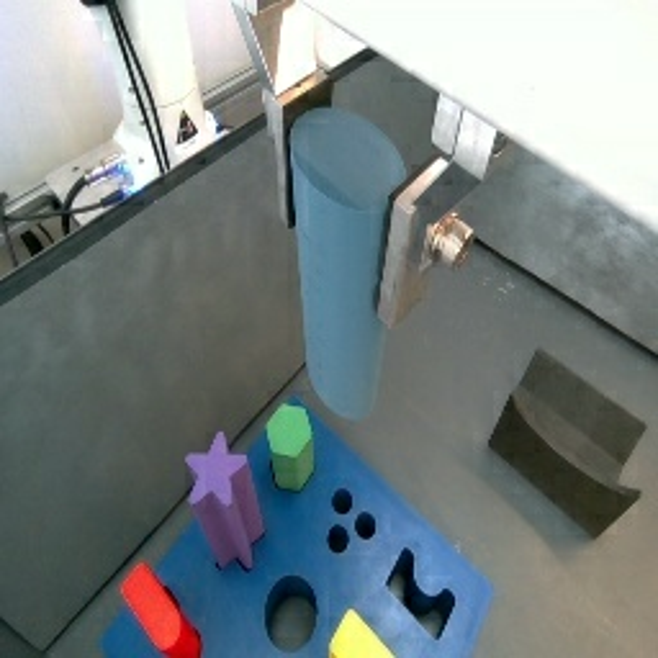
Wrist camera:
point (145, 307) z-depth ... 40.2 cm
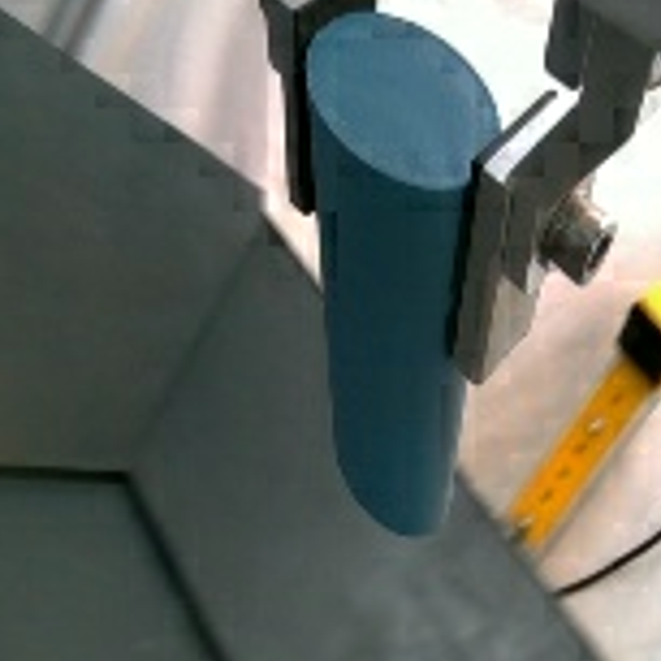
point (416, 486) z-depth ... 17.1 cm
